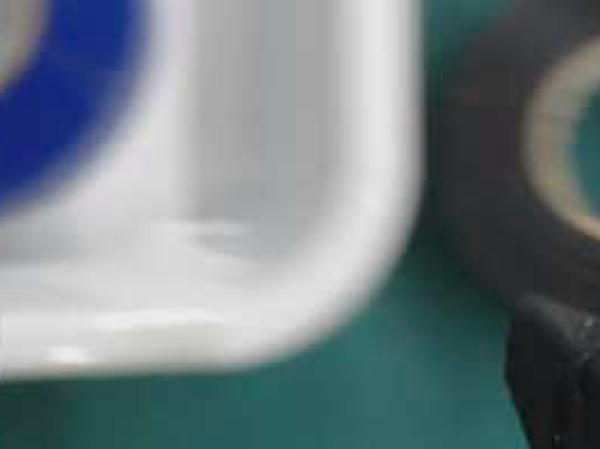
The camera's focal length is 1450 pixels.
Input: What distance separates the point at (384, 55) from the camera in metres? Leave out the unit.
Output: 0.227
Input: From where this photo was taken, how far away is the point at (284, 411) in metres? Leave out the unit.
Output: 0.264
Input: What depth does the camera see the point at (263, 272) at in metres? Leave out the unit.
Output: 0.235
Input: What's the depth to the point at (480, 121) in metres? Leave out the unit.
Output: 0.248
Input: Along the viewing direction, how far away is the point at (5, 308) in metres? Leave out the unit.
Output: 0.236
Input: Can you tell if the point at (149, 188) is more than 0.5 metres away from the camera?
Output: No.
Input: Where along the depth axis is the point at (300, 76), counting from the camera in metres? Leave out the unit.
Output: 0.247
